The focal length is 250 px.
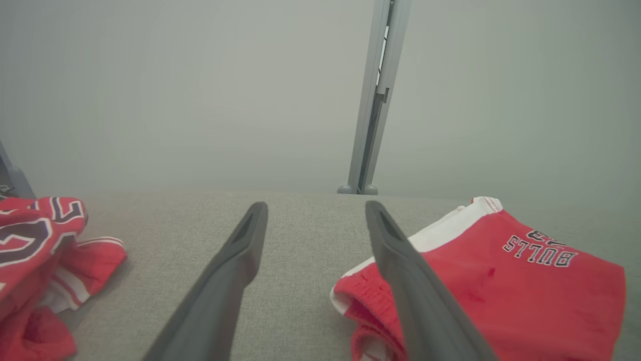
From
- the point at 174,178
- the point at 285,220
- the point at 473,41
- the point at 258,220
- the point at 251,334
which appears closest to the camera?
the point at 258,220

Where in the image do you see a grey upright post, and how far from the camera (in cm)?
(368, 100), 59.1 cm

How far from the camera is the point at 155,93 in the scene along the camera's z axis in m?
0.55

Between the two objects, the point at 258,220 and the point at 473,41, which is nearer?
the point at 258,220

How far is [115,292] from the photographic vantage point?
0.20 metres

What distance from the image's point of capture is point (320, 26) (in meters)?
0.51

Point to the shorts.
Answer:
(501, 291)

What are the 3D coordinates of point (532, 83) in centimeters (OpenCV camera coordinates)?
(51.2, -26.2, 57.3)

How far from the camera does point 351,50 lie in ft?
1.75

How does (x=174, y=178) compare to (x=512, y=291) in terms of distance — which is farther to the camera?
(x=174, y=178)

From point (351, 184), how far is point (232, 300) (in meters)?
0.65

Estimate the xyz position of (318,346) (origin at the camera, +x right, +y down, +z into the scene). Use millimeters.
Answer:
(-2, 113, 176)

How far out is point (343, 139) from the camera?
633 millimetres

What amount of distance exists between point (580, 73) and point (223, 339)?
0.88 m

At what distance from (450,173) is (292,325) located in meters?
0.66

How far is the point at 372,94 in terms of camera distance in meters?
0.59

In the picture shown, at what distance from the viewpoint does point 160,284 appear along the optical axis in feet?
0.69

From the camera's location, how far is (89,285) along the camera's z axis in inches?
7.50

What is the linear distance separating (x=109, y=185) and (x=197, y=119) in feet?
1.09
